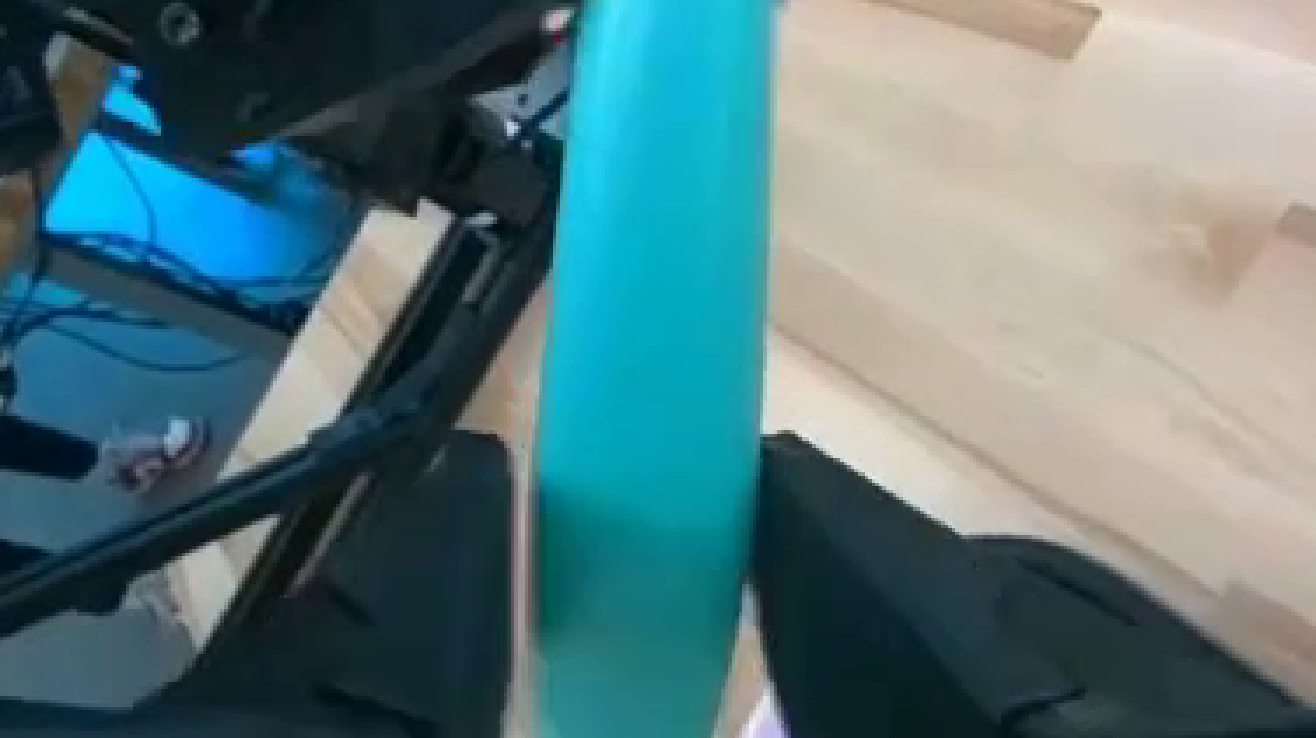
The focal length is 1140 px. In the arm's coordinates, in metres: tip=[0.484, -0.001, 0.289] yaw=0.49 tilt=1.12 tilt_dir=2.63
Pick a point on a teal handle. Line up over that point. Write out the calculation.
Teal handle: pixel (638, 603)
Where the gripper would land: (658, 495)
Offset right in the image ≈ 0.003 m
Offset up in the image ≈ -0.012 m
Image right, in the arm's axes = (cos(yaw), sin(yaw)) = (cos(0.49), sin(0.49)) = (0.882, 0.471)
Image up, in the arm's axes = (-sin(yaw), cos(yaw)) = (-0.471, 0.882)
Move = offset right × image right + offset up × image up = 0.003 × (0.882, 0.471) + (-0.012) × (-0.471, 0.882) = (0.008, -0.009) m
Target = tip + move = (0.484, -0.001) + (0.008, -0.009) = (0.492, -0.010) m
Distance to move = √(0.008² + (-0.009)²) = 0.012 m
Lined up to begin with (within 0.02 m)? 0.012 < 0.02, so yes
